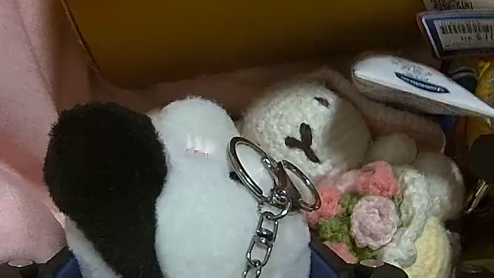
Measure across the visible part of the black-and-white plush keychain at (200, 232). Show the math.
Actual size ≈ 6.8 cm
Endpoints: (67, 240), (307, 226)
Size in pixels = √((307 - 67)² + (240 - 226)²) = 240 px
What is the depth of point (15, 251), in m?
0.12
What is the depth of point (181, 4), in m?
0.16
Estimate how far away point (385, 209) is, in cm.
15.0
